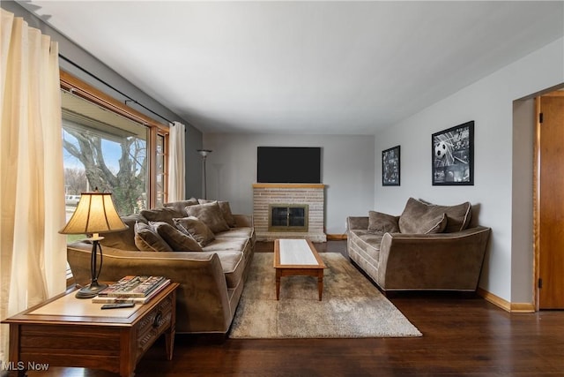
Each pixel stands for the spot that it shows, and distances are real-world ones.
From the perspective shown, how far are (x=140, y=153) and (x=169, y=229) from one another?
200 centimetres

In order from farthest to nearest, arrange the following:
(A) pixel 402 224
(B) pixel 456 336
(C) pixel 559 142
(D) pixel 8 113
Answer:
(A) pixel 402 224 → (C) pixel 559 142 → (B) pixel 456 336 → (D) pixel 8 113

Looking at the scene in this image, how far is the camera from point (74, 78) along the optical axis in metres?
2.15

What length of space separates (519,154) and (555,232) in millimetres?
823

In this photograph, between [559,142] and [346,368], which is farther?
[559,142]

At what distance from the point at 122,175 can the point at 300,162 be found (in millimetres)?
3540

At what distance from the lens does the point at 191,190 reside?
198 inches

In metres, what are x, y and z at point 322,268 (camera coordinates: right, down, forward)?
(0.39, 0.79, 2.50)

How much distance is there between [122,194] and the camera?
3189 millimetres

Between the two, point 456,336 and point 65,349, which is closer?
point 65,349

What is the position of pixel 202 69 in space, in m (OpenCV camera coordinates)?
(-0.80, -1.20, 2.56)

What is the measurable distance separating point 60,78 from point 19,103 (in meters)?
0.65

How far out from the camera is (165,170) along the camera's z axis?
410cm

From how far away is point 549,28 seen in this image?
186 cm

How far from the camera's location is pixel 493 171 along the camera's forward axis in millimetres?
2582

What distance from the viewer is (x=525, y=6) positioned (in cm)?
163

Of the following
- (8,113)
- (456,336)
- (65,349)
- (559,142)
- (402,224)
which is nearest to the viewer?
(65,349)

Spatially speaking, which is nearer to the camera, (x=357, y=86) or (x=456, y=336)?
(x=456, y=336)

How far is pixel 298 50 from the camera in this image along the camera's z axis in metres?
2.17

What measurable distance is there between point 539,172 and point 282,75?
8.71 feet

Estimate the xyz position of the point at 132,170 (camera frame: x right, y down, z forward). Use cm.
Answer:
(-200, -24, 340)

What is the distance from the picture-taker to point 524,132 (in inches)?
95.2

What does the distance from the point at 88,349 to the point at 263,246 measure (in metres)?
3.78
